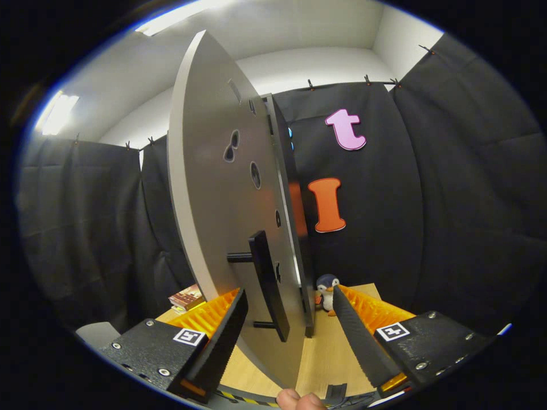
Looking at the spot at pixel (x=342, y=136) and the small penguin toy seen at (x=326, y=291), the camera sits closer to the small penguin toy seen at (x=326, y=291).
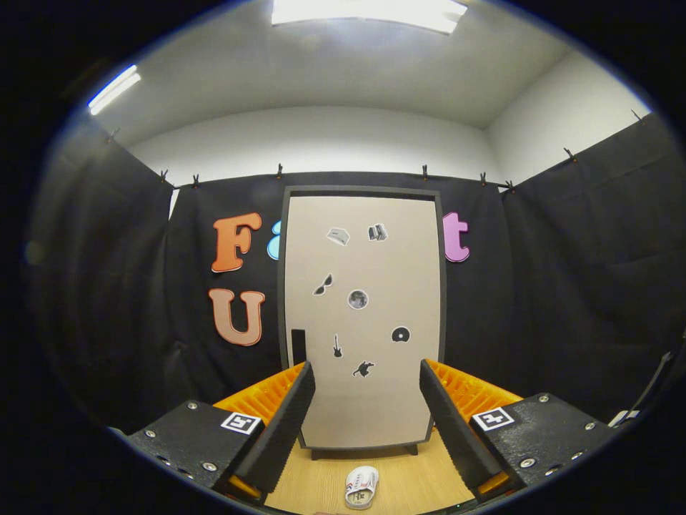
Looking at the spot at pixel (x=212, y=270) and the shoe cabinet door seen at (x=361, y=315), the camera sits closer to the shoe cabinet door seen at (x=361, y=315).
